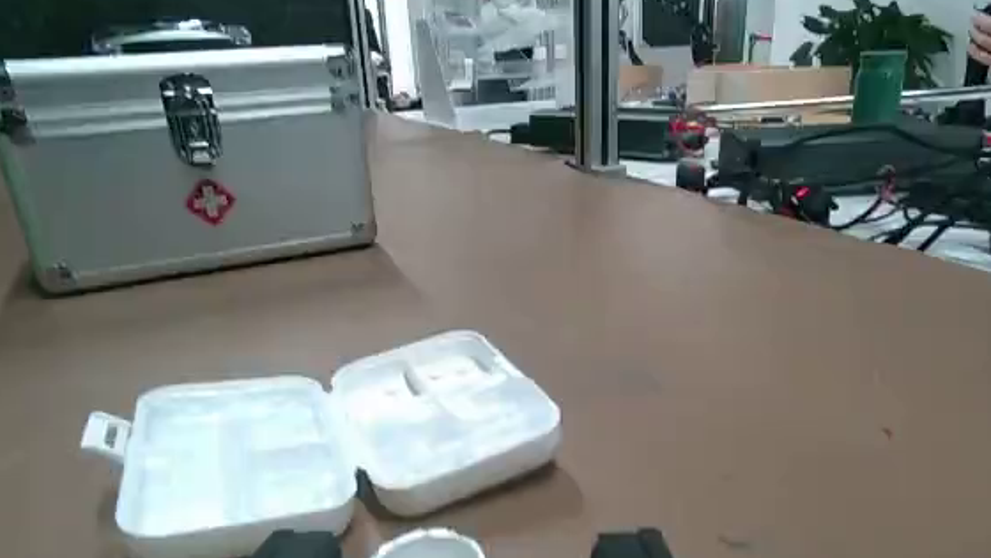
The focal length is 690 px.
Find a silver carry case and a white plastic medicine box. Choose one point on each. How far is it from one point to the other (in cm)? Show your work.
Silver carry case: pixel (154, 163), depth ≈ 48.2 cm
White plastic medicine box: pixel (232, 461), depth ≈ 25.6 cm
Gap across the image ≈ 22.5 cm
Depth gap = 48.2 − 25.6 = 22.6 cm
Total distance = √(gap across the image² + depth gap²) = √(22.5² + 22.6²) = 31.9 cm
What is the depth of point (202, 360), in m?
0.380
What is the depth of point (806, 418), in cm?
29.4
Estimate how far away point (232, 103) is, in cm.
49.0
